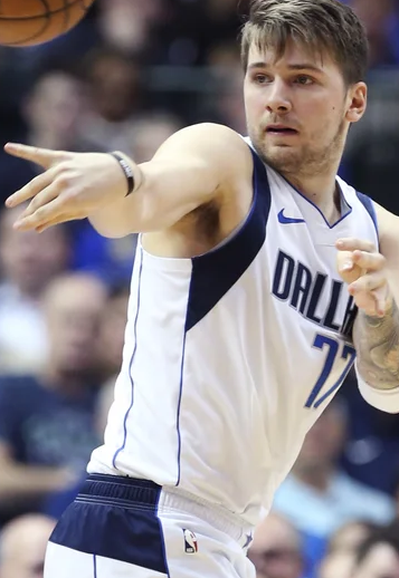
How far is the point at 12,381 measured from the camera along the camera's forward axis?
17.3 m

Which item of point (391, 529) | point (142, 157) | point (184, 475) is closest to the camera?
point (184, 475)

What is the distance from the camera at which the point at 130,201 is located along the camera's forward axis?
758cm

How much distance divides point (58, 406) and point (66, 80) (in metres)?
4.24

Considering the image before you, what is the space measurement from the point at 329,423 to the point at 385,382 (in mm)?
8568

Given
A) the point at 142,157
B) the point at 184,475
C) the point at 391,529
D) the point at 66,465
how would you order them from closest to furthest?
the point at 184,475 < the point at 391,529 < the point at 66,465 < the point at 142,157

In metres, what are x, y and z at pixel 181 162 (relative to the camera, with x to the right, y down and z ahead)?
(-0.04, -0.28, 7.95)

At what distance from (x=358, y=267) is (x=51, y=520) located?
7101 mm

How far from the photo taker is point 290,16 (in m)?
8.54

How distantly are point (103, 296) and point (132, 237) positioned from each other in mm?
3340

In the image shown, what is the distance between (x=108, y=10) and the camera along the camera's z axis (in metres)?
24.0

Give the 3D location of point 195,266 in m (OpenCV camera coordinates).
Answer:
(-0.01, -0.05, 8.37)

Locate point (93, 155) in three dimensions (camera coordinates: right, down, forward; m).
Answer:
(-0.22, -0.28, 7.57)

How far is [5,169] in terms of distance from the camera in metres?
21.7

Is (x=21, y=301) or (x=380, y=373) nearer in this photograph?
(x=380, y=373)

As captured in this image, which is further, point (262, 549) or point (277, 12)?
point (262, 549)

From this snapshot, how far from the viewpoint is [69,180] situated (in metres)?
7.33

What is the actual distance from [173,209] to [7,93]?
590 inches

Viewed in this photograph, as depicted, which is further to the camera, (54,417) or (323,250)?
(54,417)

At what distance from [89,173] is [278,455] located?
1.68m

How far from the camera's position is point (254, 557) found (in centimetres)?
1439

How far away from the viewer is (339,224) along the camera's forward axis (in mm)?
9024

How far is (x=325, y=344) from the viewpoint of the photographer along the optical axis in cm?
895
